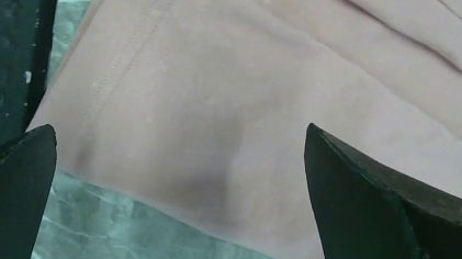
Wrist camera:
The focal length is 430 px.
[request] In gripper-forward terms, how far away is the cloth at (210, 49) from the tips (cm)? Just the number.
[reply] 6.3
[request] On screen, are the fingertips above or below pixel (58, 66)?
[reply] below
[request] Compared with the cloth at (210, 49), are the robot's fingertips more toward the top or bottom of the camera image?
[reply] bottom
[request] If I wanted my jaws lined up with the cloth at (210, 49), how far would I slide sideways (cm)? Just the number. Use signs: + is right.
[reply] +1.3
